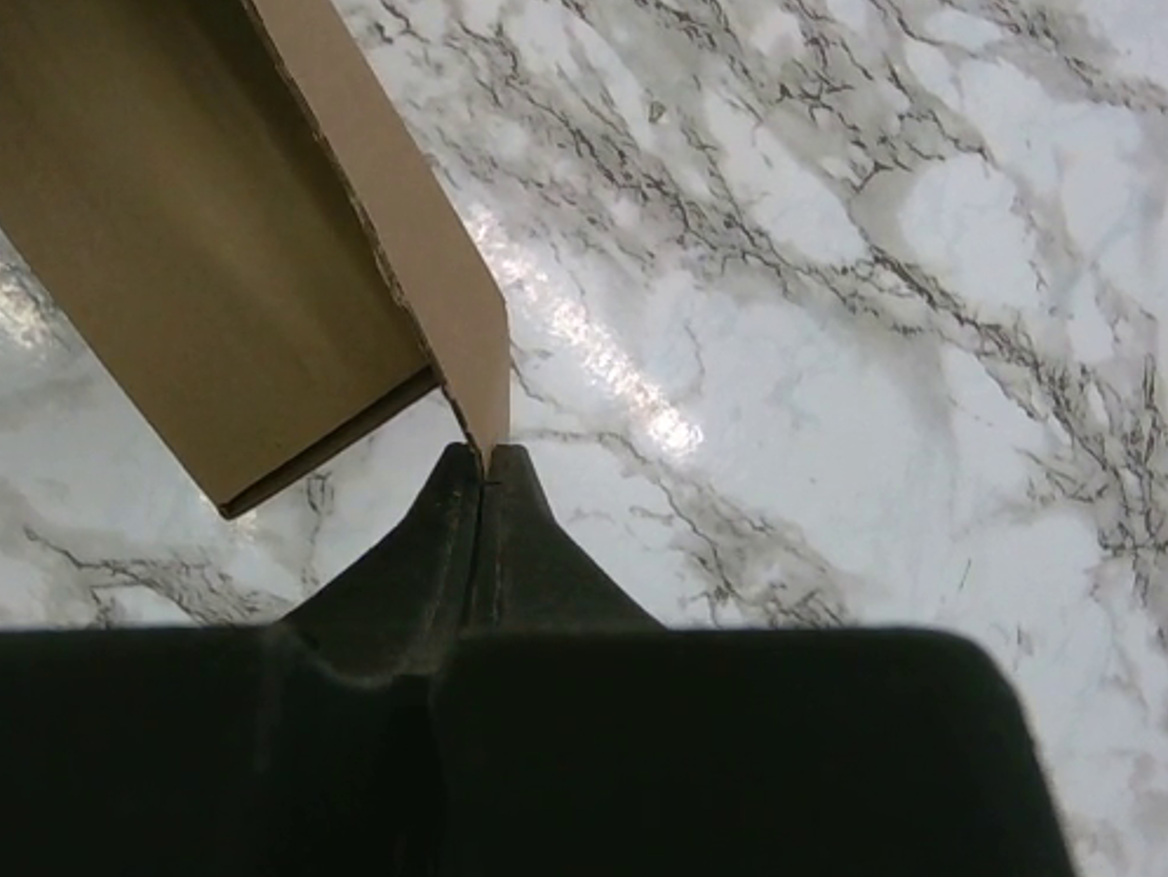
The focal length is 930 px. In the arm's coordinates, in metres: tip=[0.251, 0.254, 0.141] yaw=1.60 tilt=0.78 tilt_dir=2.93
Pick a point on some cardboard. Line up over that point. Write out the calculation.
Cardboard: pixel (99, 15)
Going straight down, the gripper lands at: (405, 360)
Offset right in the image ≈ -0.058 m
Offset up in the image ≈ 0.073 m
Image right, in the arm's axes = (cos(yaw), sin(yaw)) = (cos(1.60), sin(1.60)) = (-0.029, 1.000)
Image up, in the arm's axes = (-sin(yaw), cos(yaw)) = (-1.000, -0.029)
Move = offset right * image right + offset up * image up = -0.058 * (-0.029, 1.000) + 0.073 * (-1.000, -0.029) = (-0.071, -0.060) m
Goal = tip + move = (0.251, 0.254) + (-0.071, -0.060) = (0.180, 0.194) m
Distance to move = sqrt((-0.071)^2 + (-0.060)^2) = 0.093 m
Lined up to begin with (within 0.02 m)? 0.093 >= 0.02, so no
